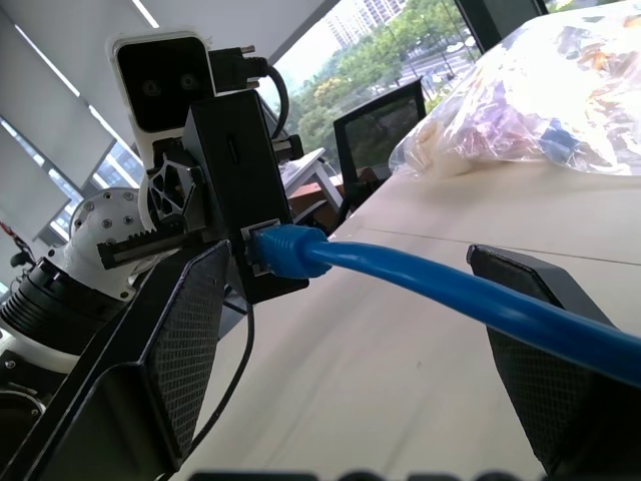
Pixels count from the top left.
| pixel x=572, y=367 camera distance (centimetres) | 6.2 |
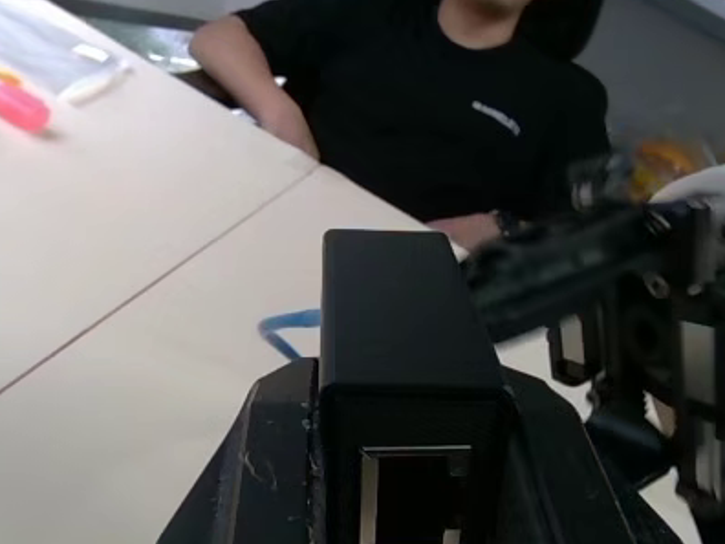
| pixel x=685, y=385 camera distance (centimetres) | 16.0 |
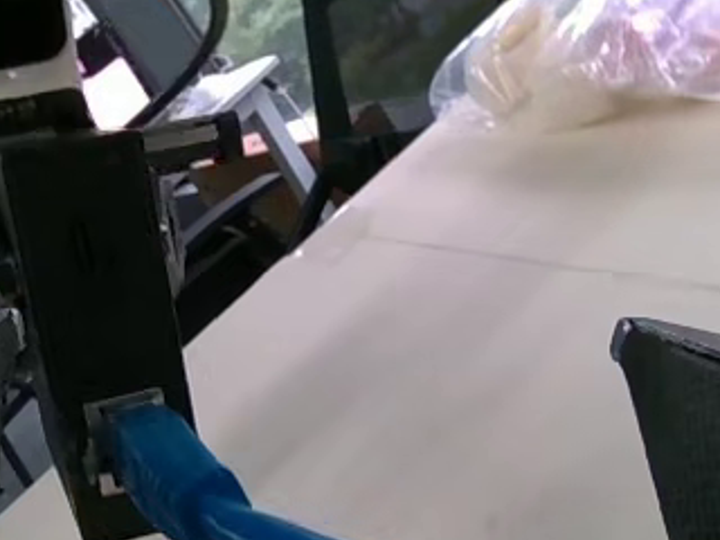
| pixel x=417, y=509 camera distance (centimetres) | 35.5 |
